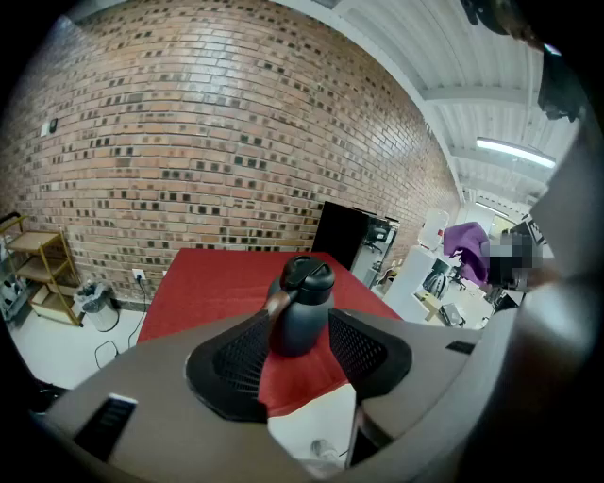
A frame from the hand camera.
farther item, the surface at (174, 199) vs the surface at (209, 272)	The surface at (174, 199)
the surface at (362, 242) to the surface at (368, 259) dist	17.5 cm
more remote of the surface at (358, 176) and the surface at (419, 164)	The surface at (419, 164)
